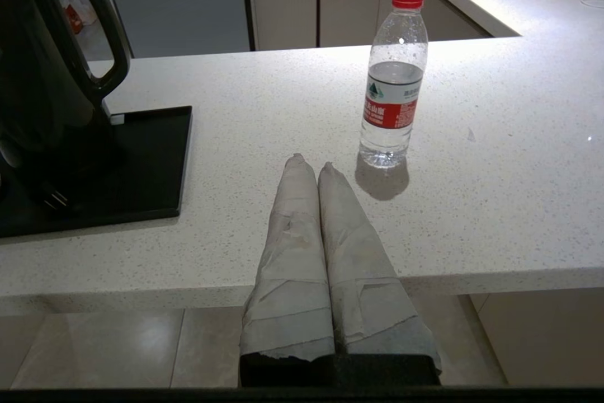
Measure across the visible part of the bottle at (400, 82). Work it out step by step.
Real size ≈ 5.8 cm
Edges: (368, 78), (420, 86)
Apparent size = √((420 - 368)² + (86 - 78)²) = 53 px
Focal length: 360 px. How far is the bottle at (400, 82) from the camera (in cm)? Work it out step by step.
Distance from the camera = focal length × real size / apparent size = 360 × 5.8 / 53 = 39.4 cm
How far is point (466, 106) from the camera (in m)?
0.556
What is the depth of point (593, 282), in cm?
35.8
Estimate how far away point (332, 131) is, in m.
0.527
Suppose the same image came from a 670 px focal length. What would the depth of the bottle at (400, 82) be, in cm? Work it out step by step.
Distance from the camera = focal length × real size / apparent size = 670 × 5.8 / 53 = 73.3 cm
